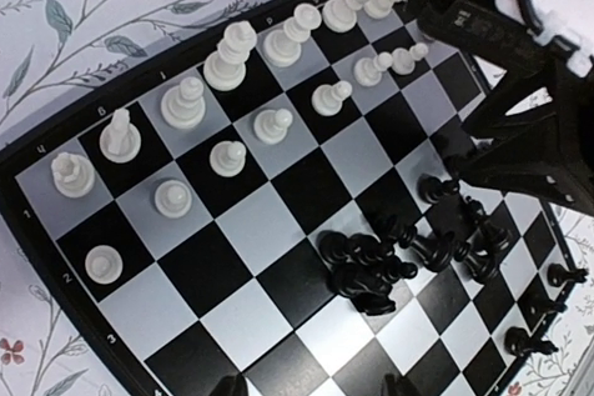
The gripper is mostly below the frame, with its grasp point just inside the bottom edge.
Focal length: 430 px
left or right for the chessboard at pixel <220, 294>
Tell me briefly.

Going by the photo, left.

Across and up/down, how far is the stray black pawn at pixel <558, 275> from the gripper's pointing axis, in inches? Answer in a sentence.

It's 6.9 inches right and 3.6 inches down.

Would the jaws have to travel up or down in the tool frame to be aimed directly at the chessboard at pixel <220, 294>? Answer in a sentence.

It's down in the gripper's frame.

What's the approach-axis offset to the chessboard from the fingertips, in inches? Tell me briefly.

Estimated 3.1 inches.

